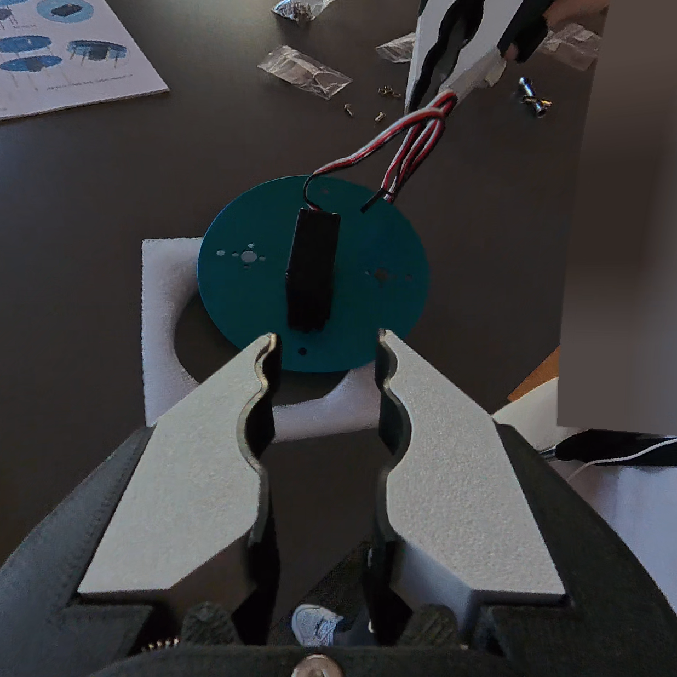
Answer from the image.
Guess how far point (351,529) is from the lens. Spell it out.

seven inches

I'm trying to tell which is farther from the camera, point (58,345) or point (365,87).

point (365,87)

Would you say point (362,504) lies more than 6 inches from where the camera is? (yes/no)

yes

Compare point (343,483) with point (289,47): which one is closer to the camera?

point (343,483)

How far is point (351,529) from point (143,460)? Spell it out.

five inches

